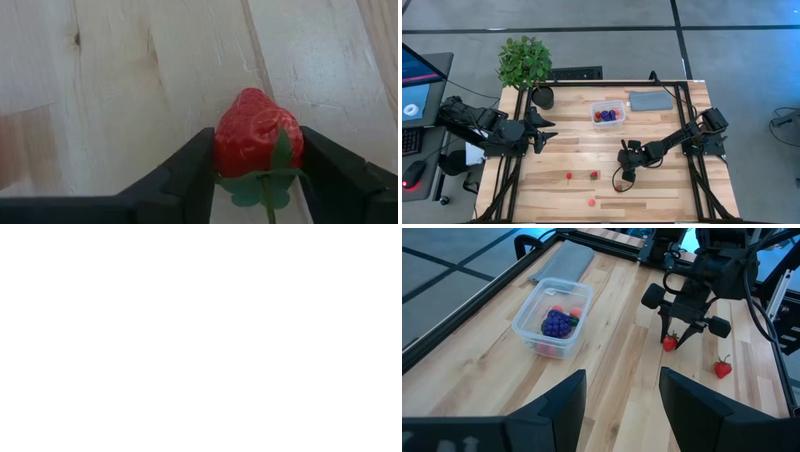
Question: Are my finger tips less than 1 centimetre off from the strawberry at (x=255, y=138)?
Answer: No

